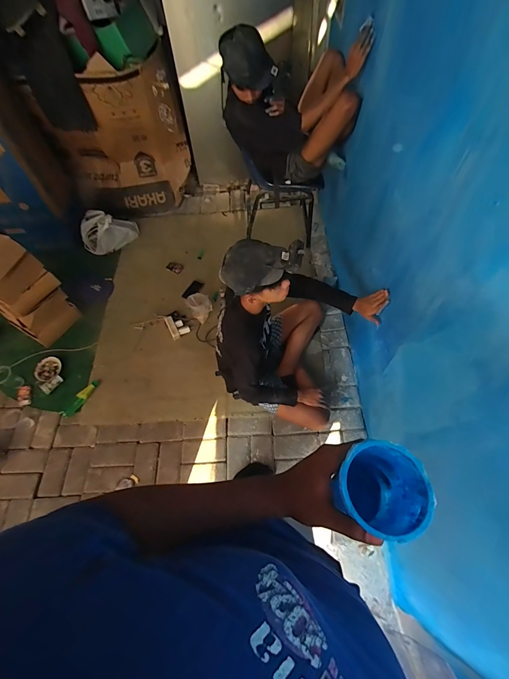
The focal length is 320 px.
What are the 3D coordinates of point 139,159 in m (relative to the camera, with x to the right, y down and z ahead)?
(-0.771, -1.207, 2.129)

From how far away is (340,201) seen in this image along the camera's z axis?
1.76 m

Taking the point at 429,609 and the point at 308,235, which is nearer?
the point at 429,609

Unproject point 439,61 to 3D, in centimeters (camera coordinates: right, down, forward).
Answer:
(45.5, -68.4, 77.9)

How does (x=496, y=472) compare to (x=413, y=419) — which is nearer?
(x=496, y=472)

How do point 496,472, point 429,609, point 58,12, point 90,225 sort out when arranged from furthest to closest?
point 90,225
point 58,12
point 429,609
point 496,472

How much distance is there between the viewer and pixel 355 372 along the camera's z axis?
5.302 feet

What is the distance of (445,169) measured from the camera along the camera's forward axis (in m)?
0.79

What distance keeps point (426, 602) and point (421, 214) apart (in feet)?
3.97

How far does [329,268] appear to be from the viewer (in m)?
2.00

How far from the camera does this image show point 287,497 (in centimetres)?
40.8

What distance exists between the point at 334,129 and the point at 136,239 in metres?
1.48

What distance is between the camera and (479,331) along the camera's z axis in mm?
684

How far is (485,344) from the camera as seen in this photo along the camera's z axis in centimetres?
66.6

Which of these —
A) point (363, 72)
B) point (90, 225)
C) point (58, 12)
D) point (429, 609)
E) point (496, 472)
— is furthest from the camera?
point (90, 225)

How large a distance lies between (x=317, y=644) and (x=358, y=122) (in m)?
1.72

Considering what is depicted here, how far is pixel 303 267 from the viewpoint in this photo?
80.63 inches

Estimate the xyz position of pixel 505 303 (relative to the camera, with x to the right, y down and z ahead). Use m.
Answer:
(0.481, -0.068, 0.608)

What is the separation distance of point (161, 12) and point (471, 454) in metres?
2.34

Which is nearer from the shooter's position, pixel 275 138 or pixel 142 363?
pixel 275 138

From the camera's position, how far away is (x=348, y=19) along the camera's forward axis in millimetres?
1499

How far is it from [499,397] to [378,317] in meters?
0.64

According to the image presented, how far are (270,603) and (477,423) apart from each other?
2.216ft
